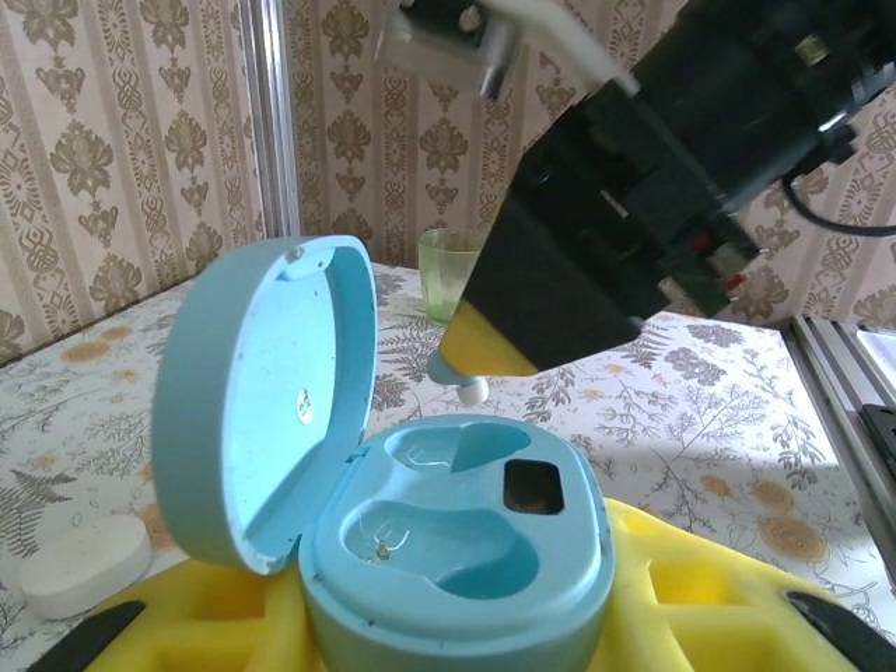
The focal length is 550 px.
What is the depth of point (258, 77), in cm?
74.1
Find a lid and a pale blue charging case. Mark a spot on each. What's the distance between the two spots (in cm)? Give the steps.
Lid: pixel (266, 381), depth ≈ 7.5 cm
Pale blue charging case: pixel (450, 539), depth ≈ 7.1 cm
Difference across the image ≈ 3.2 cm
Depth difference = 7.5 − 7.1 = 0.4 cm
Distance = √(difference across the image² + depth difference²) = √(3.2² + 0.4²) = 3.2 cm
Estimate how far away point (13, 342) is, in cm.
51.1
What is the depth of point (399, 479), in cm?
8.1
